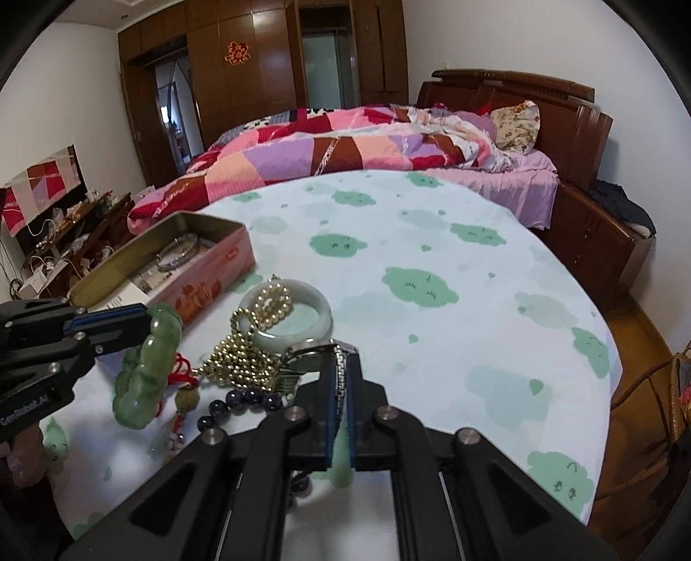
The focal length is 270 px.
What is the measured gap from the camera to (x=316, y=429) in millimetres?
74

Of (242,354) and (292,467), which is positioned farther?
(242,354)

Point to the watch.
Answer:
(318, 352)

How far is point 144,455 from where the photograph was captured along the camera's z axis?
0.12 metres

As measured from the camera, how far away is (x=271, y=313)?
21.1cm

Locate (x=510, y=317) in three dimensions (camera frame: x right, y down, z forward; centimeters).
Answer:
(14.3, 1.9, 18.5)

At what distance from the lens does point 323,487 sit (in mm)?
117

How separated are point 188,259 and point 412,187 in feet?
1.11

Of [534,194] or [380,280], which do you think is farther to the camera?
[534,194]

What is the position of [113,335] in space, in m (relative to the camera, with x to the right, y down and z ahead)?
(-0.118, 0.021, 0.102)

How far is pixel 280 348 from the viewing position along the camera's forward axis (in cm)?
17.4

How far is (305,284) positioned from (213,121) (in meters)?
3.34

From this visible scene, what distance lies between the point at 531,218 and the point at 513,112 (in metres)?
0.70

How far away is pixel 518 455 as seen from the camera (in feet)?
0.34

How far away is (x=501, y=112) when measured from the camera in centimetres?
108.7

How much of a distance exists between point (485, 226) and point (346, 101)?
3736 mm

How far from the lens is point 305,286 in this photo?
220 mm

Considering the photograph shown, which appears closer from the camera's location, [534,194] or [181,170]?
[534,194]

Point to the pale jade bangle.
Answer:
(287, 319)
